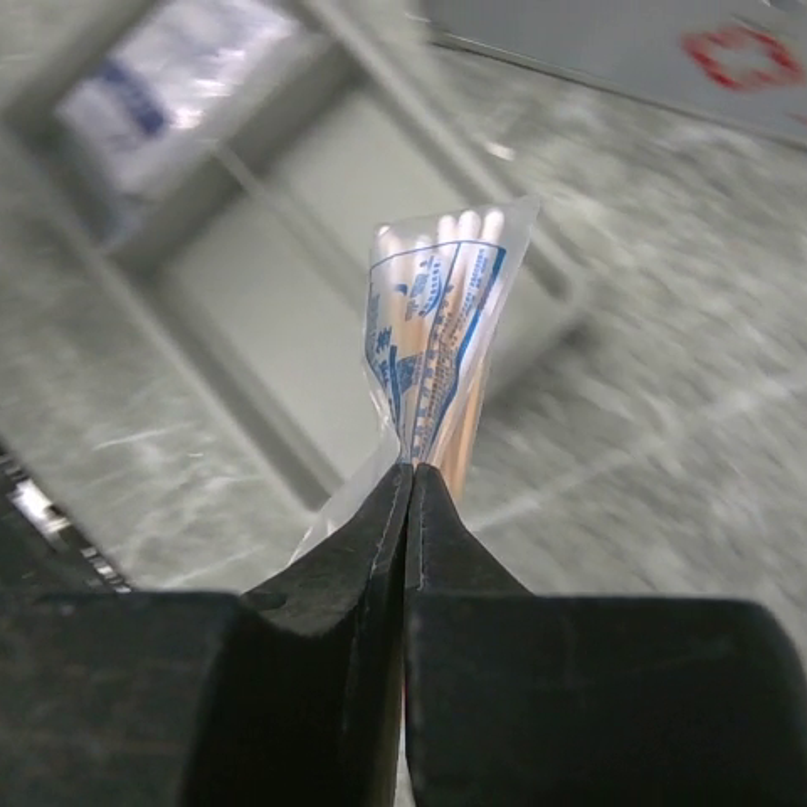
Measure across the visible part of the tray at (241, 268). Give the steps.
True span ≈ 14.4 cm
Edge pixels: (141, 323), (405, 76)
Apparent span = √((405 − 141)² + (323 − 76)²) = 362 px
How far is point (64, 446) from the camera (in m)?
0.307
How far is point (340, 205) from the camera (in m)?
0.293
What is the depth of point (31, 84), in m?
0.280
